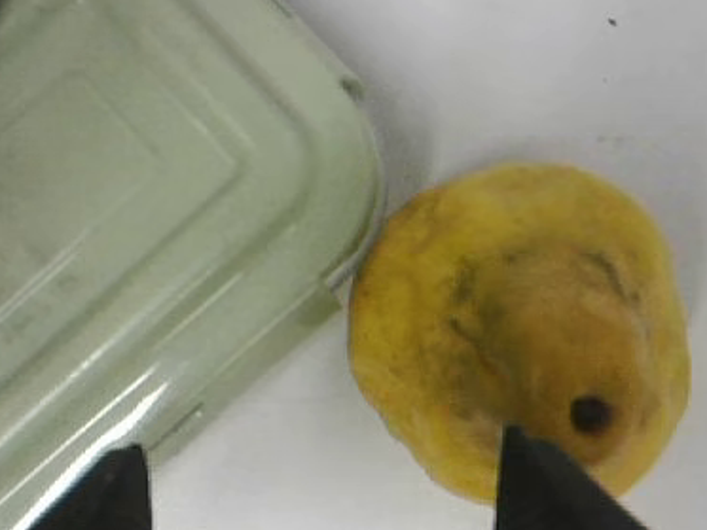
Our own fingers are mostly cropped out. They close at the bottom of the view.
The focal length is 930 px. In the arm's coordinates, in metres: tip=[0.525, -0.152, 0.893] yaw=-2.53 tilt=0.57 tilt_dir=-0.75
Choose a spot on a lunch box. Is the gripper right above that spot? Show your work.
Lunch box: pixel (27, 252)
Spot straight below the gripper: (374, 468)
Gap right in the image ≈ -0.063 m
Gap up in the image ≈ 0.044 m
Image right, in the arm's axes = (cos(yaw), sin(yaw)) = (cos(-2.53), sin(-2.53)) = (-0.819, -0.574)
Image up, in the arm's axes = (-sin(yaw), cos(yaw)) = (0.574, -0.819)
Move = gap right × image right + gap up × image up = -0.063 × (-0.819, -0.574) + 0.044 × (0.574, -0.819) = (0.077, 0.000) m
New position = tip + move = (0.525, -0.152) + (0.077, 0.000) = (0.602, -0.152) m
Distance to move = √(0.077² + 0.000²) = 0.077 m
Lined up (within 0.02 m)? 0.077 ≥ 0.02, so no
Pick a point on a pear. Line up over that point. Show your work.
Pear: pixel (518, 317)
Spot straight below the gripper: (374, 468)
Gap right in the image ≈ 0.030 m
Gap up in the image ≈ 0.028 m
Image right, in the arm's axes = (cos(yaw), sin(yaw)) = (cos(-2.53), sin(-2.53)) = (-0.819, -0.574)
Image up, in the arm's axes = (-sin(yaw), cos(yaw)) = (0.574, -0.819)
Move = gap right × image right + gap up × image up = 0.030 × (-0.819, -0.574) + 0.028 × (0.574, -0.819) = (-0.008, -0.040) m
New position = tip + move = (0.525, -0.152) + (-0.008, -0.040) = (0.517, -0.192) m
Distance to move = √((-0.008)² + (-0.040)²) = 0.041 m
Lined up already (within 0.02 m)? 0.041 ≥ 0.02, so no
